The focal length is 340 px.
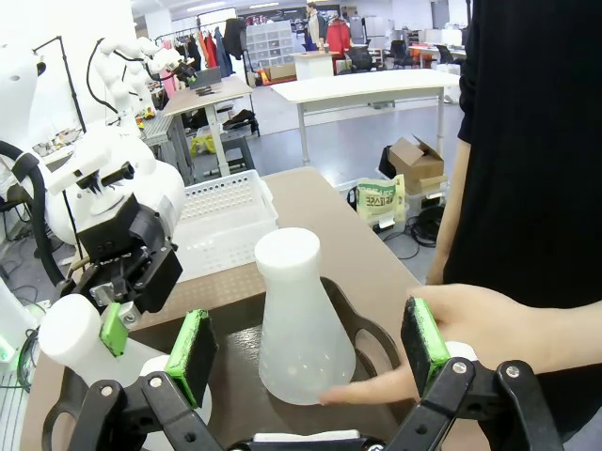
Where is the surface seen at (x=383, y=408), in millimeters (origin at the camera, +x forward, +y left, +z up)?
(302, -81, -173)

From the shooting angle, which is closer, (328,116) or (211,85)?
(211,85)

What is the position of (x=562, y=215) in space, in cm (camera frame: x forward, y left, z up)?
(26.3, -25.3, 1.9)

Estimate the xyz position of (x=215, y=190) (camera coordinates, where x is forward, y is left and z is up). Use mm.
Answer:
(646, 168, 87)

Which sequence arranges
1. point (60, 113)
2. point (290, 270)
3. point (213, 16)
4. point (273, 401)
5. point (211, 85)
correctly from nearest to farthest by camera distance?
point (290, 270) → point (273, 401) → point (60, 113) → point (211, 85) → point (213, 16)

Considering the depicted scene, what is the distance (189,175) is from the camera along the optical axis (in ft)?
9.140

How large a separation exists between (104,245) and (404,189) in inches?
69.17

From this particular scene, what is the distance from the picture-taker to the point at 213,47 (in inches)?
134.38

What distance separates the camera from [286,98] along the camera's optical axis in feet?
5.203

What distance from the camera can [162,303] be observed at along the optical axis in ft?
0.835

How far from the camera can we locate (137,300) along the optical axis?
23.5cm

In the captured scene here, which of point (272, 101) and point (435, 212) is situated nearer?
point (435, 212)

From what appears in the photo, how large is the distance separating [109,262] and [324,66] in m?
5.286

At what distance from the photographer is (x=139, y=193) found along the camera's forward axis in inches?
14.36

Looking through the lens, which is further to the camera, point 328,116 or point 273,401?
point 328,116

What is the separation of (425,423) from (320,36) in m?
6.117

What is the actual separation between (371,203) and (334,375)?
5.259 feet

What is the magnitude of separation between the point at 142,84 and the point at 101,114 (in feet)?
1.522

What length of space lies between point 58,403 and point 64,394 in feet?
0.063

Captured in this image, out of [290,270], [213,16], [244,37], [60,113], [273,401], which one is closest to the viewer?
[290,270]

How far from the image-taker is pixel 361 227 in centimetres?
57.2

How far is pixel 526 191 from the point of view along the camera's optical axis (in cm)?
30.2

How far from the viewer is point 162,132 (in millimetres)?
1974
